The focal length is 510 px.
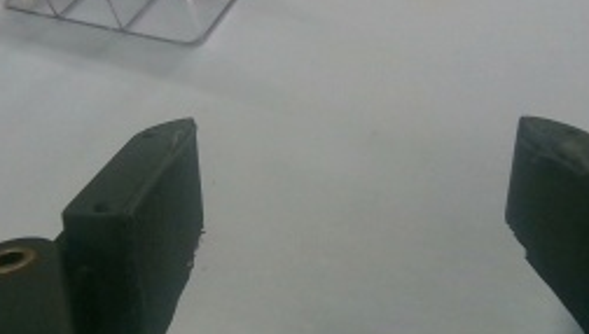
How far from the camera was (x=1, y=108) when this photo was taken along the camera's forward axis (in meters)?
0.234

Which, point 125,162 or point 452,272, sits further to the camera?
point 452,272

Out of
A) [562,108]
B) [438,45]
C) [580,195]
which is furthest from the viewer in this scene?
[438,45]

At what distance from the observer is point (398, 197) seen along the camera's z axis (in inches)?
7.21

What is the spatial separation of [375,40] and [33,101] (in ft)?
0.519

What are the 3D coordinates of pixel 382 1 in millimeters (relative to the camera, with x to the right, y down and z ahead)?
(45, -84, 253)

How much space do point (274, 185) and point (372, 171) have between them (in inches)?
1.47

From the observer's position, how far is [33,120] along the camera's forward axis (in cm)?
22.7

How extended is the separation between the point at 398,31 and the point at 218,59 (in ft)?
0.282

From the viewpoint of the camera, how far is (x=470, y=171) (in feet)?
0.610

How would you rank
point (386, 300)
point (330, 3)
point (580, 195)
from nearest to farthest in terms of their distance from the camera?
1. point (580, 195)
2. point (386, 300)
3. point (330, 3)

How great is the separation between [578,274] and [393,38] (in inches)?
6.75

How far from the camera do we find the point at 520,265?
0.162 meters

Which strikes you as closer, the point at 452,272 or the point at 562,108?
the point at 452,272

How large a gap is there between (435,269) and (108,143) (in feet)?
0.458

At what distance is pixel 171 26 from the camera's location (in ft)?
0.791

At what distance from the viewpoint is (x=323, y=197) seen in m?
0.187

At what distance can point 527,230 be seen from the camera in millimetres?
96

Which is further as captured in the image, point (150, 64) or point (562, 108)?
point (150, 64)

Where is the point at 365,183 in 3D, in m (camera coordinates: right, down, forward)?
(0.027, 0.006, 0.188)

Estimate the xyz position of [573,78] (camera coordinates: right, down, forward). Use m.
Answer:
(0.119, -0.038, 0.209)

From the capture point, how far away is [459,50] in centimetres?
22.5

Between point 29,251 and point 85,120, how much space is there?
0.165m
